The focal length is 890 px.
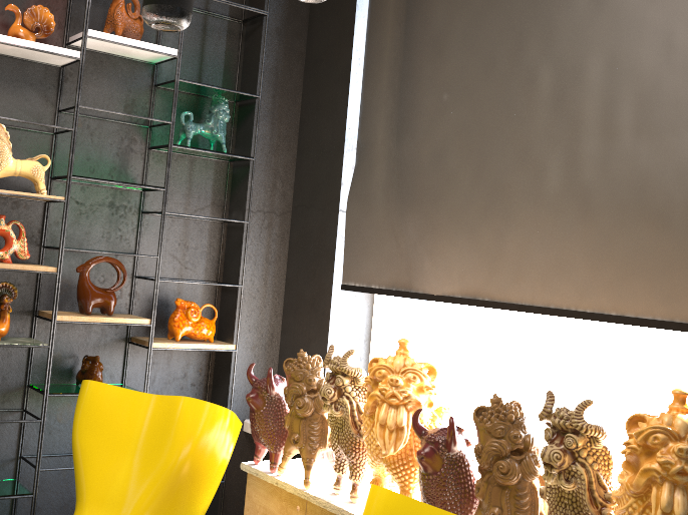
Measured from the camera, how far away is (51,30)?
4.08 meters

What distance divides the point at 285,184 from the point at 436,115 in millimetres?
1170

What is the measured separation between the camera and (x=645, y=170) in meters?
3.17

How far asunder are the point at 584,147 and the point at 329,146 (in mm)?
1632

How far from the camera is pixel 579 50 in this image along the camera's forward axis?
3.44 metres

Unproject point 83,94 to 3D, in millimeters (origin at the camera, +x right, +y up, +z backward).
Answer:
(-1305, 816, -4344)

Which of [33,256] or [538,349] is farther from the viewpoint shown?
[33,256]

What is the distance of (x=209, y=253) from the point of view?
190 inches

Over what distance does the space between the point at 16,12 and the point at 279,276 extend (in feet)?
6.33

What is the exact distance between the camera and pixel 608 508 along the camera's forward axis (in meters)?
2.54

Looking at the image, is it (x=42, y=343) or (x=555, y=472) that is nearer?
(x=555, y=472)

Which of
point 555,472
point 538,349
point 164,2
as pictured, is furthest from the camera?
point 538,349

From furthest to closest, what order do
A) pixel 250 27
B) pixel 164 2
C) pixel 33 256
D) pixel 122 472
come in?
pixel 250 27, pixel 33 256, pixel 122 472, pixel 164 2

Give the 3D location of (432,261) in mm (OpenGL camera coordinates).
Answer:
(392, -13, -3971)

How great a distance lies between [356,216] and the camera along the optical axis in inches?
175

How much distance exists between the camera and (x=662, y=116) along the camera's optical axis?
3.14m

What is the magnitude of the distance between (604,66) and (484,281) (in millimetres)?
989

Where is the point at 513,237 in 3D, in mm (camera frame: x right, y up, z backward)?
(684, 82, -3628)

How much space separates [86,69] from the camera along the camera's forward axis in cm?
435

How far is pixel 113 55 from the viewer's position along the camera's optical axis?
14.5 ft

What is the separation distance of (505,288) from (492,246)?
7.1 inches

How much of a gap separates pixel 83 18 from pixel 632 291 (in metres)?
2.89

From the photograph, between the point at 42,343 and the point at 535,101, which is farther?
the point at 42,343
